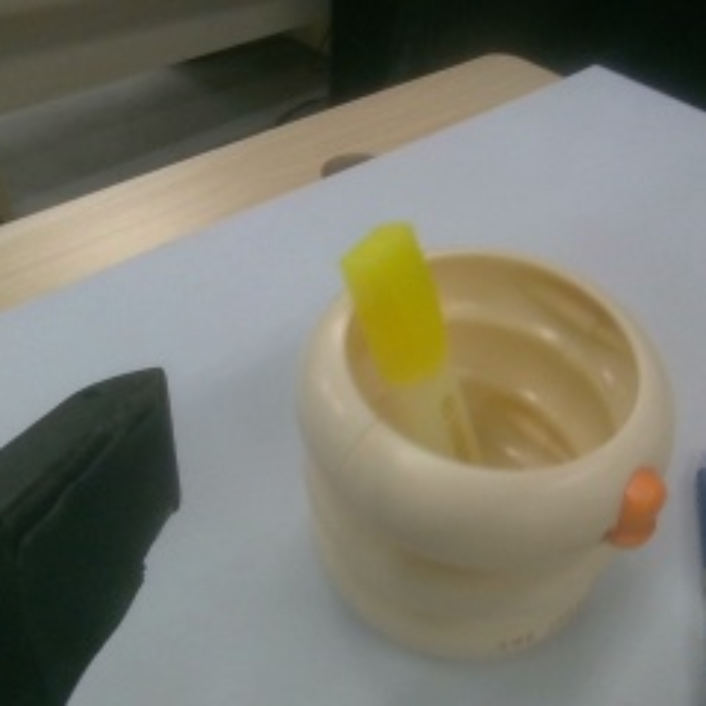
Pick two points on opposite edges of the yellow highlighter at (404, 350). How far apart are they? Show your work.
Actual size ≈ 2.1 cm
Edges: (373, 360), (444, 339)
Apparent size = sqrt((444 - 373)^2 + (360 - 339)^2) = 74 px
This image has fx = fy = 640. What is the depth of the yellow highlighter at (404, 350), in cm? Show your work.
Depth = focal length * actual size / apparent size = 640 * 2.1 / 74 = 18.2 cm
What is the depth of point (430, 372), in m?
0.18
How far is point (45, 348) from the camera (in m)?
0.29
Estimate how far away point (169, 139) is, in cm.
168.7
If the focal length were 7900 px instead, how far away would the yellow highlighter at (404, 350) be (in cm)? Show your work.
Depth = focal length * actual size / apparent size = 7900 * 2.1 / 74 = 224.2 cm
